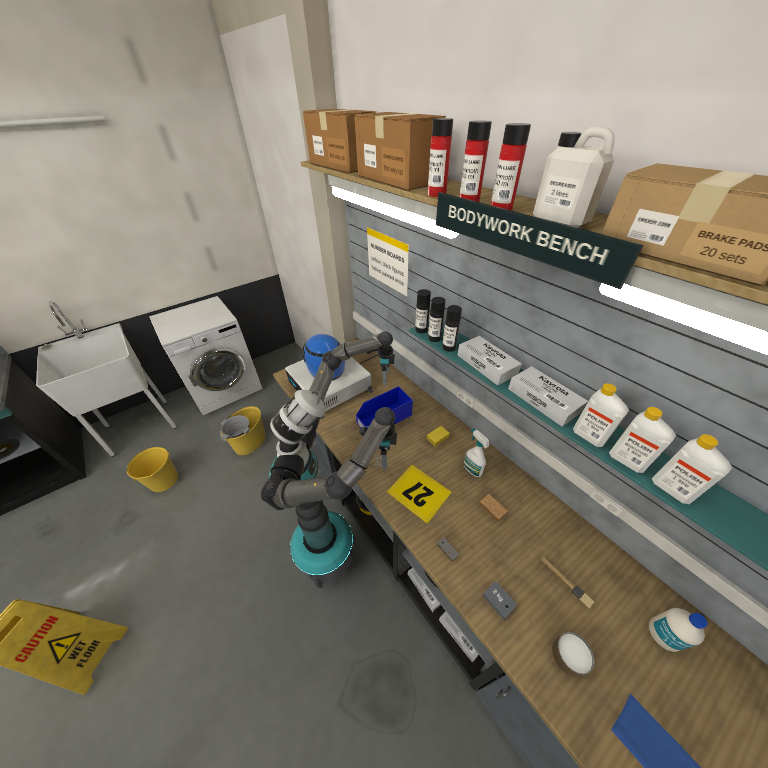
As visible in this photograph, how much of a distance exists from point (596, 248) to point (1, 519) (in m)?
3.96

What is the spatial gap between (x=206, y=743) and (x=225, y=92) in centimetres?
403.5

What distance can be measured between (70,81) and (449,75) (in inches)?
96.65

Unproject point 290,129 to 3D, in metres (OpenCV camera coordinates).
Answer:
(-0.591, -1.608, 2.073)

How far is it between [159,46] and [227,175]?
2.532ft

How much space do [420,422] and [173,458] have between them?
2250 mm

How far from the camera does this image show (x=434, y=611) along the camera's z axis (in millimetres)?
1897

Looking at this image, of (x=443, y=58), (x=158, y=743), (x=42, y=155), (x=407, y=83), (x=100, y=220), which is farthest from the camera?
(x=100, y=220)

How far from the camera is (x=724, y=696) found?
1.04m

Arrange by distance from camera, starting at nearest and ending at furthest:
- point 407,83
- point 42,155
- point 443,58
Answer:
point 443,58
point 407,83
point 42,155

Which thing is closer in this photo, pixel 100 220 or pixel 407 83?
pixel 407 83

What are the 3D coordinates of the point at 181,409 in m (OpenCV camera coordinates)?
(-1.998, 0.252, 3.238)

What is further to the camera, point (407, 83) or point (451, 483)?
point (451, 483)

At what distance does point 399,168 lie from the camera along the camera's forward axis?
1161 mm

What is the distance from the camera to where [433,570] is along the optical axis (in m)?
1.33

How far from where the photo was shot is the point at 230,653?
1.84 meters

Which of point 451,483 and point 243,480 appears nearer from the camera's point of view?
point 451,483

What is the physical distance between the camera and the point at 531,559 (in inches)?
53.18

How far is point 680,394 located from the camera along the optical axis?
3.165ft

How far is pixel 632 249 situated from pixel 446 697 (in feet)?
7.07

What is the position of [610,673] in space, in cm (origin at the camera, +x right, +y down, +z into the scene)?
(75.1, 96.0, 108.8)

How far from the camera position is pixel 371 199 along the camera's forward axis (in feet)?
4.51

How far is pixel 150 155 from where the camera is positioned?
94.31 inches
